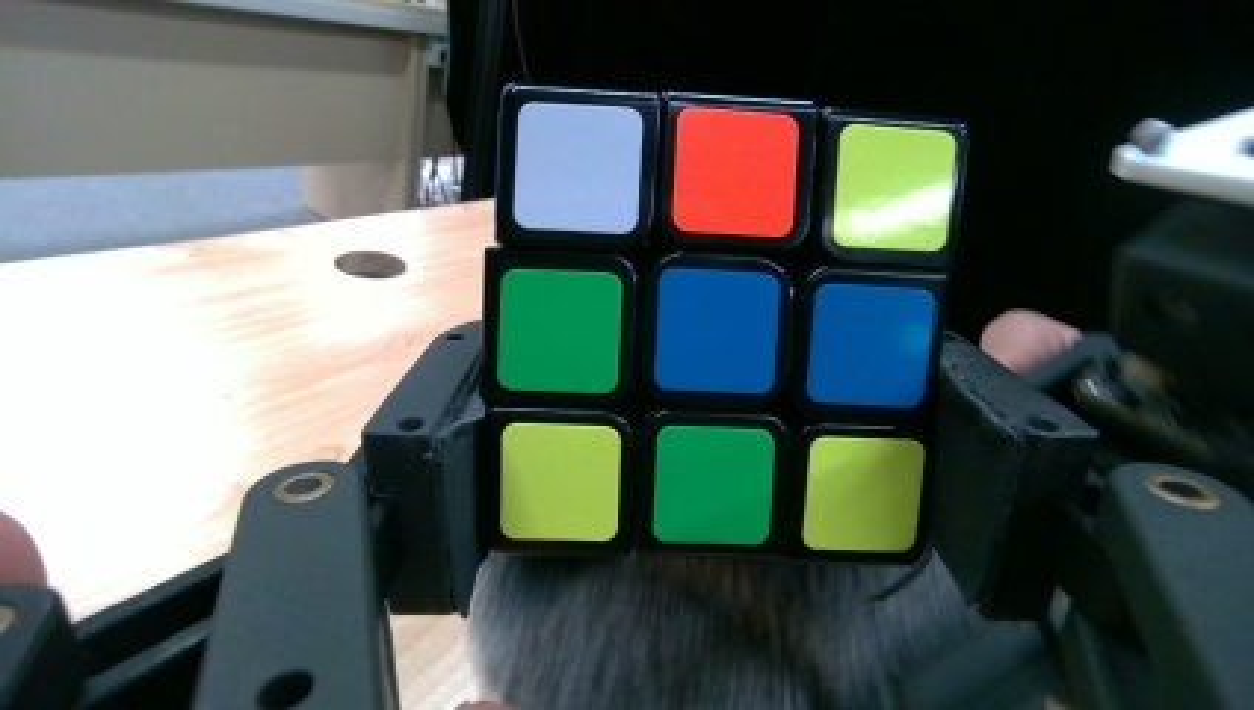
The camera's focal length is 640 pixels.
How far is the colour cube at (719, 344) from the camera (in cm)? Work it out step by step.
Physical span ≈ 6.1 cm
Edge pixels: (710, 551), (730, 96)
Apparent span = √((730 − 710)² + (551 − 96)²) = 455 px
Distance = focal length × physical span / apparent span = 640 × 6.1 / 455 = 8.6 cm
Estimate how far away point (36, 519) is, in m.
0.227
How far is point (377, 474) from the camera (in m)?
0.073
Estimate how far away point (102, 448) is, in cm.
26.2
